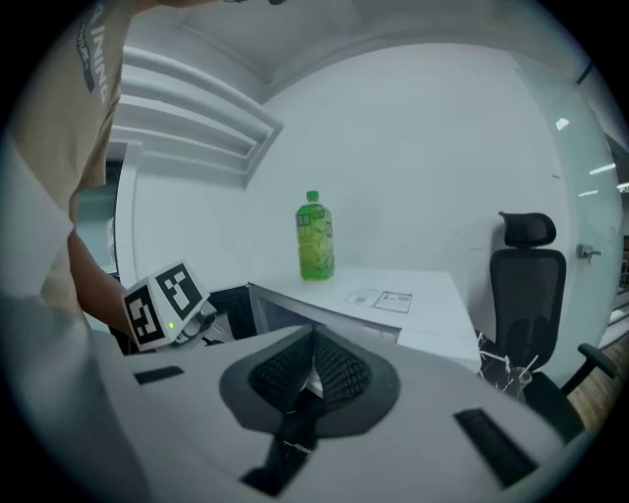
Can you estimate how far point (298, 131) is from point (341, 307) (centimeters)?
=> approximately 121.1 centimeters
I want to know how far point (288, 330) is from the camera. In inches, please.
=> approximately 4.1 inches
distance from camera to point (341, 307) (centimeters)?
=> approximately 19.5 centimeters
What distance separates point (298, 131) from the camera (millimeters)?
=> approximately 908 millimeters
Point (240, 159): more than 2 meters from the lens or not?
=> no
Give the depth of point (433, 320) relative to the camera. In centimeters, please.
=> approximately 13.2 centimeters
